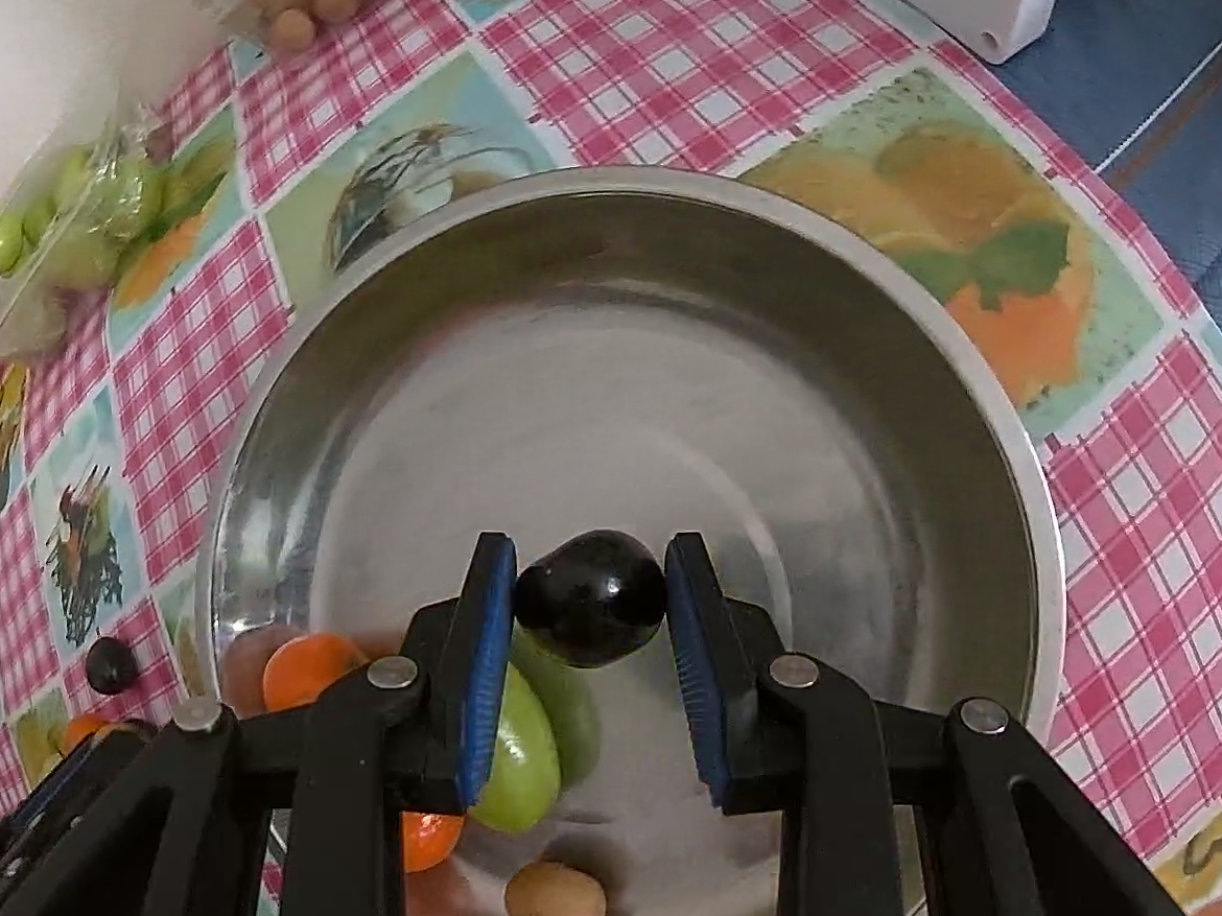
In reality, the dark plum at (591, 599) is 3 cm wide.
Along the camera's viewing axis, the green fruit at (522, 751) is 13 cm out.
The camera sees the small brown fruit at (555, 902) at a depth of 12 cm.
